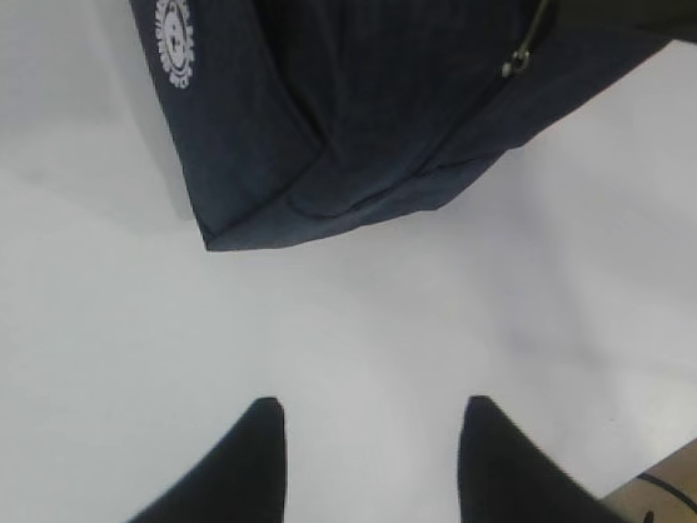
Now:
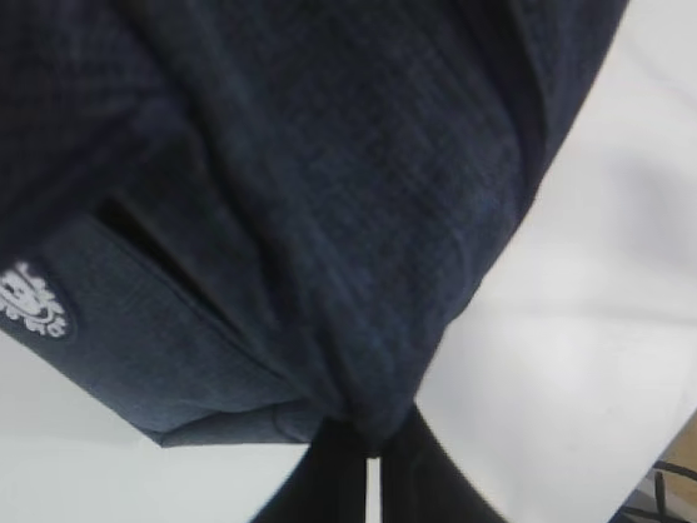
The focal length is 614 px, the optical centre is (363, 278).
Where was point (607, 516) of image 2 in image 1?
[619, 482]
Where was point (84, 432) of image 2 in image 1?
[275, 285]
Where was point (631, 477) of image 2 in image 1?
[645, 459]
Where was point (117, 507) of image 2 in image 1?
[282, 344]
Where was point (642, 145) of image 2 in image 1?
out of view
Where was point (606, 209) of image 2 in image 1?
[685, 248]
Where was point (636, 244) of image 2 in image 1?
out of view
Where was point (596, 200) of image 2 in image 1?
[679, 239]
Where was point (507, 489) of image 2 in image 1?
[549, 433]
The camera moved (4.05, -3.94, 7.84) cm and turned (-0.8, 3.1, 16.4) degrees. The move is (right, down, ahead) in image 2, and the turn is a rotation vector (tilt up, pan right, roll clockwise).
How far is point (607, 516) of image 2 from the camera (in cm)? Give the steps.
Same point in image 1: (619, 482)
Lens distortion: small
Corrected for the turn = (619, 482) rotated by (0.8, -3.1, -16.4) degrees = (625, 394)
Parallax in y = 394 - 516 = -122 px
Pixels from centre = 394 - 278 = 116 px
Depth = (focal length * move down - pixels from centre * move ahead) / parallax = (614 * (-3.94) - 116 * 7.84) / (-122) = (-2419.16 - 909.44) / (-122) = -3328.6 / (-122) = 27.3 cm
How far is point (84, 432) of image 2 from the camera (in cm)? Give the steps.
Same point in image 1: (275, 285)
Lens distortion: small
Corrected for the turn = (275, 285) rotated by (0.8, -3.1, -16.4) degrees = (246, 306)
Parallax in x = 246 - 84 = 162 px
Pixels from centre = 246 - 363 = -117 px
Depth = (focal length * move right - pixels from centre * move ahead) / parallax = (614 * 4.05 - (-117) * 7.84) / 162 = (2486.7 - (-917.28)) / 162 = 3403.98 / 162 = 21.0 cm
